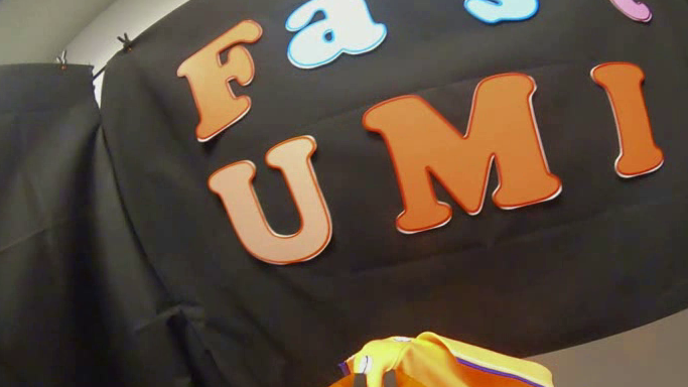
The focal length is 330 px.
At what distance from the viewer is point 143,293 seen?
0.742 m

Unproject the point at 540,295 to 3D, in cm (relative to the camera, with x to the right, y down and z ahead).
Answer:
(45.9, 26.2, 61.8)

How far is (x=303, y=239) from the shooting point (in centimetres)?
74.4

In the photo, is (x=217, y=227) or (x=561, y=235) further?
(x=217, y=227)

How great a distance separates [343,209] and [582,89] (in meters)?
0.629

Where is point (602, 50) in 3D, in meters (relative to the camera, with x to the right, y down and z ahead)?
(0.581, -0.423, 0.497)

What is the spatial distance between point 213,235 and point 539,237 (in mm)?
812

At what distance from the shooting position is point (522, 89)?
56.8 cm

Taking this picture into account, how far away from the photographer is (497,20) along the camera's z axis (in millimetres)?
565

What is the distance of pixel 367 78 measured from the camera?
26.06 inches

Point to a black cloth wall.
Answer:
(23, 269)

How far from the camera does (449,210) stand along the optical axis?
25.48 inches

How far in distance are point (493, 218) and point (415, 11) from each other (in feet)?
1.851

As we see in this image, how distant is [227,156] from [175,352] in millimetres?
620

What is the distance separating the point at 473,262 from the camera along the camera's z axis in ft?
2.145

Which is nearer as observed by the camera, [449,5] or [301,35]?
[449,5]

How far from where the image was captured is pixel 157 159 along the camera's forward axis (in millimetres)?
843
